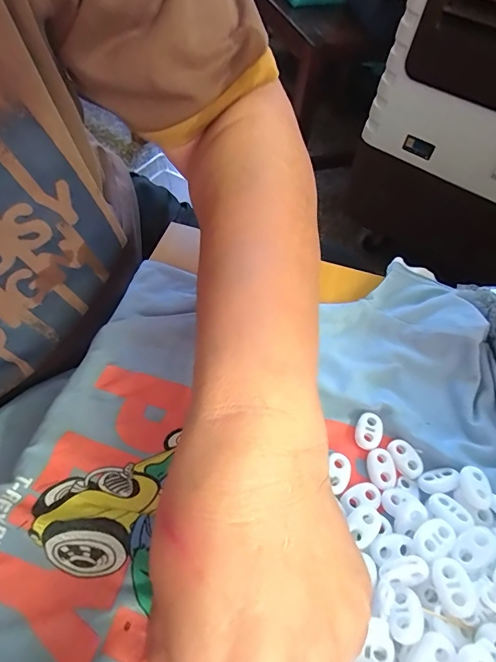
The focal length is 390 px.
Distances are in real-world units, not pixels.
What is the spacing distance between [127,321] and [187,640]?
19.1 cm

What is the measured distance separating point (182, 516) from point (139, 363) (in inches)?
5.33

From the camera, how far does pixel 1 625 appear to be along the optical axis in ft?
0.563

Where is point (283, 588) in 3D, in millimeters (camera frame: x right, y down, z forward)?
(11, 81, 123)

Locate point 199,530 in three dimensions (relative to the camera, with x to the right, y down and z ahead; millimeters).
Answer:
(-15, 64, 125)

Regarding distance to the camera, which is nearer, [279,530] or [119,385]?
[279,530]

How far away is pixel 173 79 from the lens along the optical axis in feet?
0.656

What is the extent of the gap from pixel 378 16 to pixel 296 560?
49.34 inches

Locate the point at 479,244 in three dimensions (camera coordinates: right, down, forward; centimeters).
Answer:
(47.6, -17.8, 80.9)

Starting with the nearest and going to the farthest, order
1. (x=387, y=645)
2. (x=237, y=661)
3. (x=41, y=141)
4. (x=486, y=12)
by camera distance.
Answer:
(x=237, y=661)
(x=387, y=645)
(x=41, y=141)
(x=486, y=12)

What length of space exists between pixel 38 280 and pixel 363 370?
0.216 metres

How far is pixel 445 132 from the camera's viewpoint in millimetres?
728

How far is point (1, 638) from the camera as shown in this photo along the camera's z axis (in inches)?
6.63

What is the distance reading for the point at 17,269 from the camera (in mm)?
236

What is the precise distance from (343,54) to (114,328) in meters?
1.222

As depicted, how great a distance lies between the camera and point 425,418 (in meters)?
0.243

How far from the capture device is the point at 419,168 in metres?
0.800

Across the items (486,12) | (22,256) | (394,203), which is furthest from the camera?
(394,203)

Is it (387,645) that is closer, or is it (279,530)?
(279,530)

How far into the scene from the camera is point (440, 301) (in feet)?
0.945

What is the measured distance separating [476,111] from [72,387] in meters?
0.783

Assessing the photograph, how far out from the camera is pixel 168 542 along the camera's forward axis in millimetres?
130

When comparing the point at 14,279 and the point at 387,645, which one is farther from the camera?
the point at 14,279
